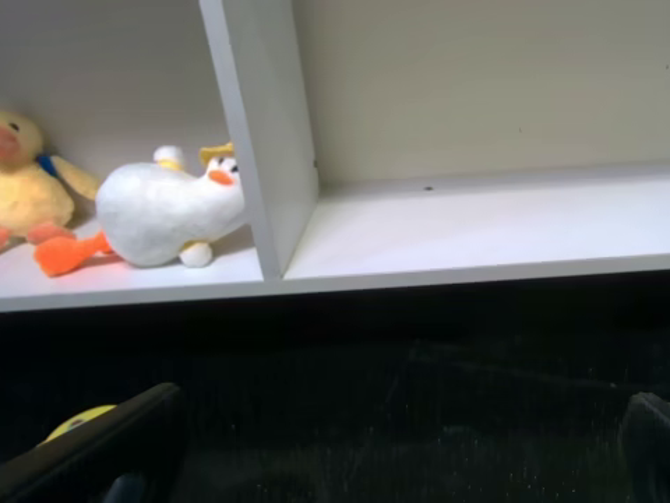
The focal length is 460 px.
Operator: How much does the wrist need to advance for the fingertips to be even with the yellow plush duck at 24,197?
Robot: 11.0 inches
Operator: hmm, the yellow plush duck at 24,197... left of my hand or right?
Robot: left
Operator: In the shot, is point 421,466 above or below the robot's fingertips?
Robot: below
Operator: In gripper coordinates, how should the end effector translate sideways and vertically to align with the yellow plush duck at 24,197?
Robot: left 12.8 inches; down 2.5 inches
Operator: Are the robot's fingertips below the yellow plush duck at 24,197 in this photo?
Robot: yes
